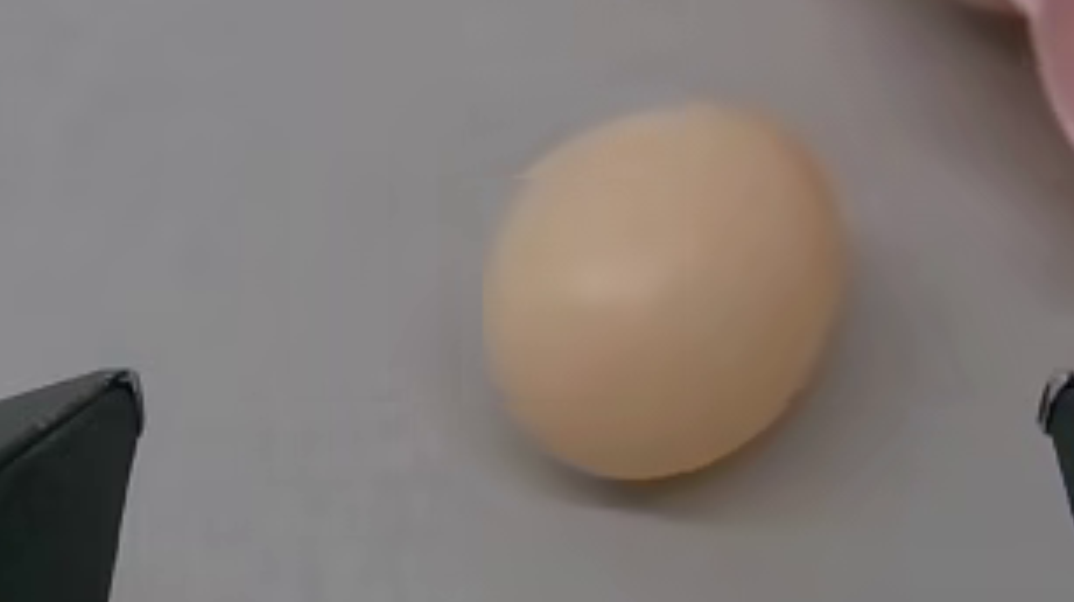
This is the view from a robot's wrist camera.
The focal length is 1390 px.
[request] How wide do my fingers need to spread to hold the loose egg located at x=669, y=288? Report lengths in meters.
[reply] Roughly 0.042 meters.
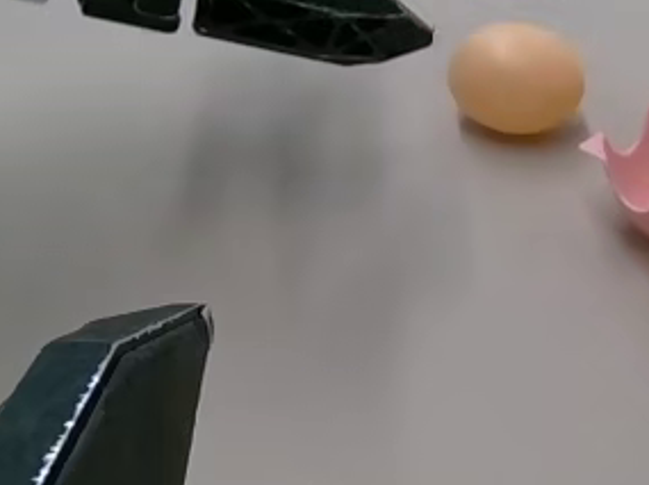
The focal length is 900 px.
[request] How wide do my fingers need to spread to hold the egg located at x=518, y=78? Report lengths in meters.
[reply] Roughly 0.049 meters.
